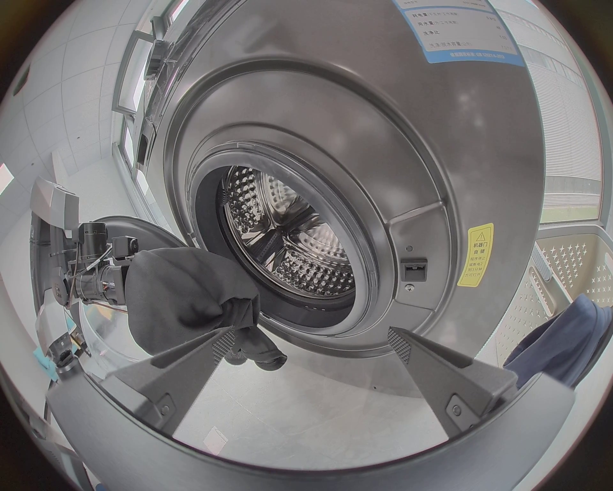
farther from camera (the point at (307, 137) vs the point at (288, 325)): The point at (288, 325)
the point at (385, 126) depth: 8 cm
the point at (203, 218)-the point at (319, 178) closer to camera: The point at (319, 178)
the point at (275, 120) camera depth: 11 cm
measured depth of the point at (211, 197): 26 cm
